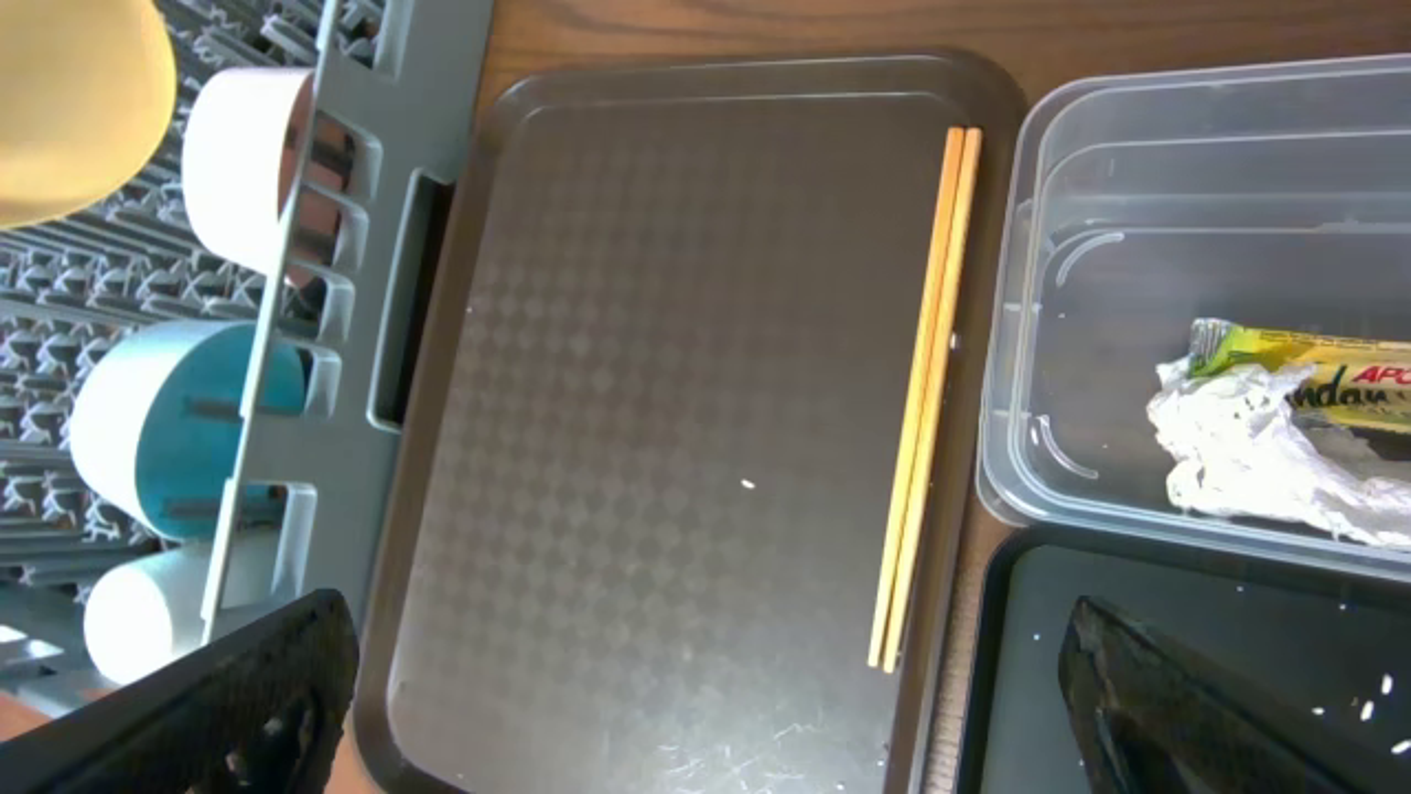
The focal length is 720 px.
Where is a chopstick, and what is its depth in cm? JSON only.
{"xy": [962, 164], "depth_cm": 31.6}
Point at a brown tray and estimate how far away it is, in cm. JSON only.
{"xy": [625, 585], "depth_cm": 35.1}
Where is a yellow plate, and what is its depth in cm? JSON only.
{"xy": [67, 153], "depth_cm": 37.6}
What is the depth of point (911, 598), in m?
0.299
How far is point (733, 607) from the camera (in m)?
0.328
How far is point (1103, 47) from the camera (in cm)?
30.3
